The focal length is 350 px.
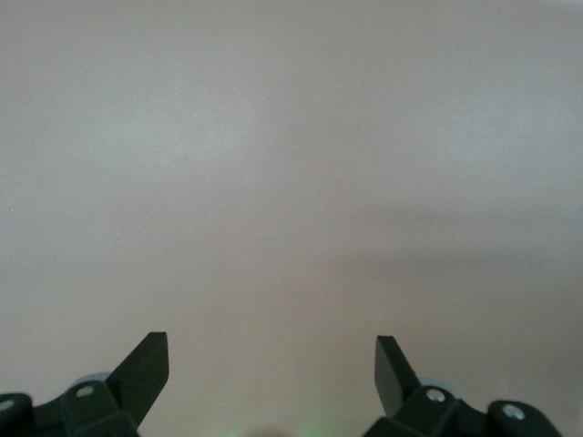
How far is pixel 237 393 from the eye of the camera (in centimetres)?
68.1

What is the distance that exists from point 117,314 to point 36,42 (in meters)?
0.498

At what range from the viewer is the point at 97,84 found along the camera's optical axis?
0.608m

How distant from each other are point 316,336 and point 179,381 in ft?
0.919

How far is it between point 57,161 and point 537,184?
33.66 inches

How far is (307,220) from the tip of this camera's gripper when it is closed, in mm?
476

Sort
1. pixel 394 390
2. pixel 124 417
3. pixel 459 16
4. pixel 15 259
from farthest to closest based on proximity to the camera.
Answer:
1. pixel 15 259
2. pixel 459 16
3. pixel 394 390
4. pixel 124 417

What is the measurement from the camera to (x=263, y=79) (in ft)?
1.978

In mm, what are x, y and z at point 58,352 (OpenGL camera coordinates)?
(-455, -252, -675)

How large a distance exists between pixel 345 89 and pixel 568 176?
42.2cm

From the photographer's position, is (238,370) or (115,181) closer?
(115,181)

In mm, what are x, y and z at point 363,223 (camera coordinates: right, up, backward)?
(125, -2, -633)

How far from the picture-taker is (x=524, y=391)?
2.199 feet

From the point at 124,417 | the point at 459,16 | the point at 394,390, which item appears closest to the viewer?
the point at 124,417

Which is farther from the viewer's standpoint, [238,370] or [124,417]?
[238,370]

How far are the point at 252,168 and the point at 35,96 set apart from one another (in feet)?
1.314

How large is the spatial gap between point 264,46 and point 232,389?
63.0 cm

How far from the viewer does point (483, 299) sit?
0.648 meters

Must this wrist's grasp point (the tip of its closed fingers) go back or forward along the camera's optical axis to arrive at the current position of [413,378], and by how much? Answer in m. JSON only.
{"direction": "back", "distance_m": 0.047}

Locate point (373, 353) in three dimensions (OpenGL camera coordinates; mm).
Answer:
(150, -248, -665)

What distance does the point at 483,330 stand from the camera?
2.150ft

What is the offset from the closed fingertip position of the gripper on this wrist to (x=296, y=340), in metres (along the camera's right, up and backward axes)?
(0.014, -0.159, -0.500)

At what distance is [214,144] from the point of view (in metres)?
0.619

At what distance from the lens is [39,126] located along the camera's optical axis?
619mm

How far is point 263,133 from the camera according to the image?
61.5 centimetres

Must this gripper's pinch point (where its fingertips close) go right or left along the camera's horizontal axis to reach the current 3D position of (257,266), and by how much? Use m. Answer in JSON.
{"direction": "left", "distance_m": 0.057}

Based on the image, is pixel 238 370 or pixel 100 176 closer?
pixel 100 176
